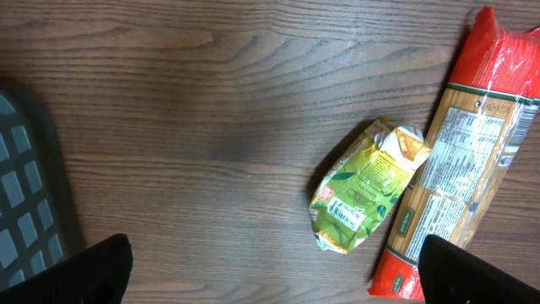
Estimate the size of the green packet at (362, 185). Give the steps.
True size ~ 13.9 cm
Opposite edges: (317, 242), (411, 125)
Size in the image = sqrt((411 - 317)**2 + (242 - 125)**2) = 150 px
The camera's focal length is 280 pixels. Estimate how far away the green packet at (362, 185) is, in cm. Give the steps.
Distance from the camera = focal length * true size / size in the image = 280 * 13.9 / 150 = 25.9 cm
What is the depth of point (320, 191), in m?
0.27
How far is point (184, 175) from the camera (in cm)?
29.1
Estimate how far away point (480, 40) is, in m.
0.23
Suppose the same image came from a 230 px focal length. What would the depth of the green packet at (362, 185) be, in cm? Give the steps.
Distance from the camera = focal length * true size / size in the image = 230 * 13.9 / 150 = 21.3 cm
